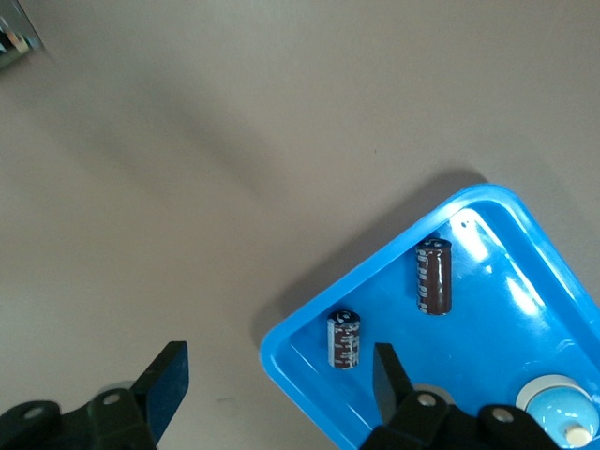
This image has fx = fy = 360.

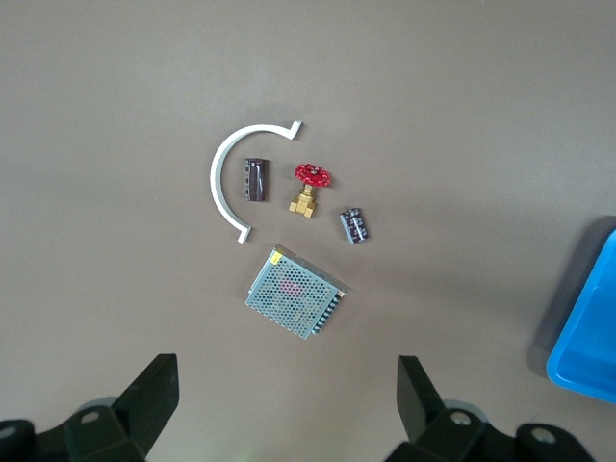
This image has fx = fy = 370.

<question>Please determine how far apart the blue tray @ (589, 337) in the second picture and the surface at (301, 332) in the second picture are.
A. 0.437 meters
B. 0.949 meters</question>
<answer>A</answer>
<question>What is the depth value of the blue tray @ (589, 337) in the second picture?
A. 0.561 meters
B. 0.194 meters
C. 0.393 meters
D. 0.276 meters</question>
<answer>A</answer>
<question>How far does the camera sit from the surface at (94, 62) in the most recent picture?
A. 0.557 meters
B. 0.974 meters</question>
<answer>A</answer>
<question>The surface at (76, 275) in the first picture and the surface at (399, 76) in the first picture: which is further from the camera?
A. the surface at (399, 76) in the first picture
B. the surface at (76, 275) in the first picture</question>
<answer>B</answer>
